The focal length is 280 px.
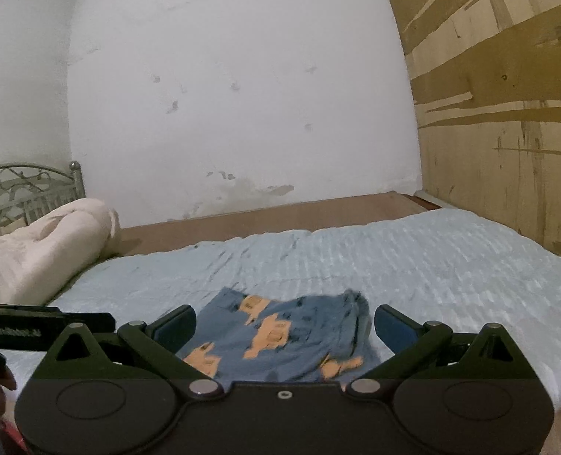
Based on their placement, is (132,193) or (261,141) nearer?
(261,141)

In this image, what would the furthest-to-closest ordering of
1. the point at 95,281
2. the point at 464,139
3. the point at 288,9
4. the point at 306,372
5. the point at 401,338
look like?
1. the point at 288,9
2. the point at 464,139
3. the point at 95,281
4. the point at 306,372
5. the point at 401,338

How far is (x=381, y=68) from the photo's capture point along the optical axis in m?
1.296

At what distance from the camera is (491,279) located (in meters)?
0.339

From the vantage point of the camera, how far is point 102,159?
1.627m

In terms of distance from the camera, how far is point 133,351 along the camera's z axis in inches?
2.78

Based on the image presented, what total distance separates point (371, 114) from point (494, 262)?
47.89 inches

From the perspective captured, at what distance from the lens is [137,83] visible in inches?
57.59

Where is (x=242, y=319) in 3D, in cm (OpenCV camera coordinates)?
(-5.4, 13.1, 37.9)

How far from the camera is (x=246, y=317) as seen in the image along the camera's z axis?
1.245 feet

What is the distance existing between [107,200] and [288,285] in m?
1.786

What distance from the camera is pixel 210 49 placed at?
137.3 cm

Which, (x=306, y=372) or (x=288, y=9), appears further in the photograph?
(x=288, y=9)

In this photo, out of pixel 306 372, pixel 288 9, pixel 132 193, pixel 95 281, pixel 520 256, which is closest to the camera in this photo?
pixel 306 372

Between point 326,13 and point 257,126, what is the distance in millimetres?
822

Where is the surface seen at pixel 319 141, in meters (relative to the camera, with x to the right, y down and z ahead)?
(0.209, -0.475, 1.458)

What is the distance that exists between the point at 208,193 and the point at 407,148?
3.880 feet

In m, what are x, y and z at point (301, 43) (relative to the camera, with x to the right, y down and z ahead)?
(0.112, -1.045, 1.315)

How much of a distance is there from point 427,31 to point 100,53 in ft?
6.880

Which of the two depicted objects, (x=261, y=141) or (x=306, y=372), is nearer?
(x=306, y=372)

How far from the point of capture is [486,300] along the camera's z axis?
295 mm

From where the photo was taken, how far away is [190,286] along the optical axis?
0.544m

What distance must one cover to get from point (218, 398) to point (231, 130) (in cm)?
158.3
